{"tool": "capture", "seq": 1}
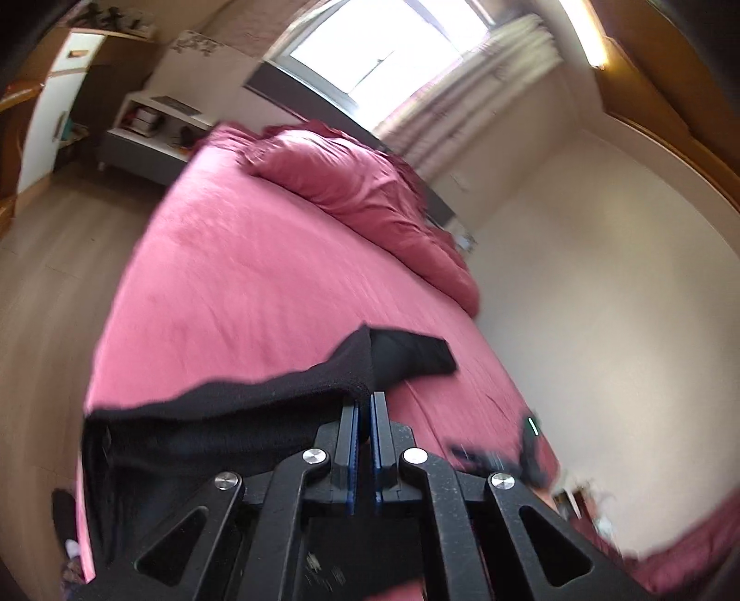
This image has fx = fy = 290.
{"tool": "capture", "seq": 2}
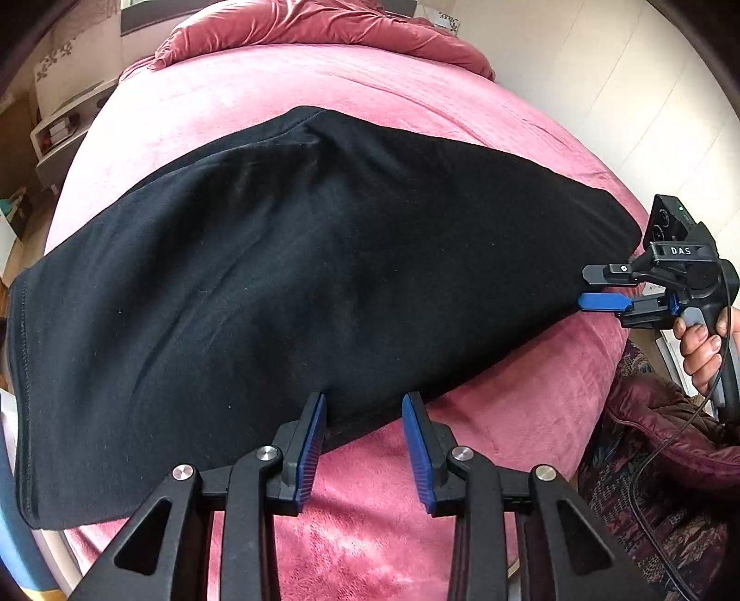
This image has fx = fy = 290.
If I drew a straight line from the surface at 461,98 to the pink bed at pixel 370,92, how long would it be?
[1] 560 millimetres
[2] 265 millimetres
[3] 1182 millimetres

2

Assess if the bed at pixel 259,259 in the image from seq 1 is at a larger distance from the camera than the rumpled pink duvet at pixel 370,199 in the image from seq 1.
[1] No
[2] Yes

1

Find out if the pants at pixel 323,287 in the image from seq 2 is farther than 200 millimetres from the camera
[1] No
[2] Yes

1

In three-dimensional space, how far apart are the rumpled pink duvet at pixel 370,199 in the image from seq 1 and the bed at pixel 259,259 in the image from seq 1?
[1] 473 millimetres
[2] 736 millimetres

2

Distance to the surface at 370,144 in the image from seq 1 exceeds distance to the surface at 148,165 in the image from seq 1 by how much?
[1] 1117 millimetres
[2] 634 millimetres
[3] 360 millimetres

2

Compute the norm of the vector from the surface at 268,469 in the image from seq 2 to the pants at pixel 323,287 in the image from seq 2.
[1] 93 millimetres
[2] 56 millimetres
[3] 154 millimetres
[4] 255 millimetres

1

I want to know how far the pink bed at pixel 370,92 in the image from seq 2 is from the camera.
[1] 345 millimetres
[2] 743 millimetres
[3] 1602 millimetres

1

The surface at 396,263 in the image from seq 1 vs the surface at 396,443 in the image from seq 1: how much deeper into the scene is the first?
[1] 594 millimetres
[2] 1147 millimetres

2

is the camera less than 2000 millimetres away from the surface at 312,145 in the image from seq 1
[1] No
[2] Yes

2

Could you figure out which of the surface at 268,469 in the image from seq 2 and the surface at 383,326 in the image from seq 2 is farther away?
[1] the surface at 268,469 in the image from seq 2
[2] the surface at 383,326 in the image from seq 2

2

